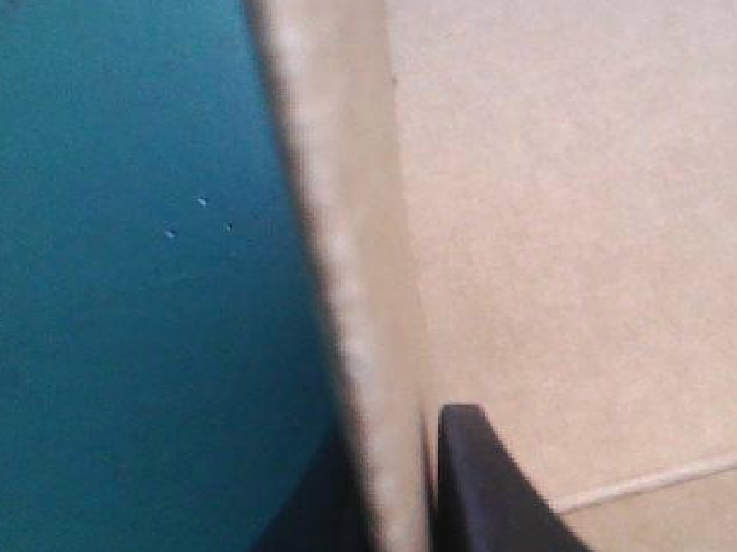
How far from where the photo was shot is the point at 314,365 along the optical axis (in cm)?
24.5

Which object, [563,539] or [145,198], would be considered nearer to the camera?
[563,539]

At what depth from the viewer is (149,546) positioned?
252 mm

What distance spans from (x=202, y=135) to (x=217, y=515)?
0.360ft

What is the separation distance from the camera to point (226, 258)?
242 mm

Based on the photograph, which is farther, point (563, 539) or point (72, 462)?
point (72, 462)

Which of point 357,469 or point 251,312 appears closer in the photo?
point 357,469

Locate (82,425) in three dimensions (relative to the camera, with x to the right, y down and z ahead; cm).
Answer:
(-8.2, 4.3, 24.9)

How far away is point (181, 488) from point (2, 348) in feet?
0.21

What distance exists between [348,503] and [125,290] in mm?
169

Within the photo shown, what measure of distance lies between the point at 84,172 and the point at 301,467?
0.342 ft

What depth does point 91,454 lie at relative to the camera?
0.25 metres

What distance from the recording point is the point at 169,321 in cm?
24.5

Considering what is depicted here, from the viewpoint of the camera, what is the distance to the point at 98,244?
24.3 centimetres

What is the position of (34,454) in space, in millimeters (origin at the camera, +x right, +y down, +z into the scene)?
(-95, 51, 250)

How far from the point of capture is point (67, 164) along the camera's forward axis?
0.791 feet

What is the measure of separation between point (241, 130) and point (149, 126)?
2.6 cm

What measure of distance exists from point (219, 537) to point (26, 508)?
56 millimetres

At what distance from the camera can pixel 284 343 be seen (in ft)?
0.80

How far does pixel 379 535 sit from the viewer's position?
3.45 inches

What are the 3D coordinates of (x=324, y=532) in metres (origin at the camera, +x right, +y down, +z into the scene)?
(-0.004, 0.025, 0.085)
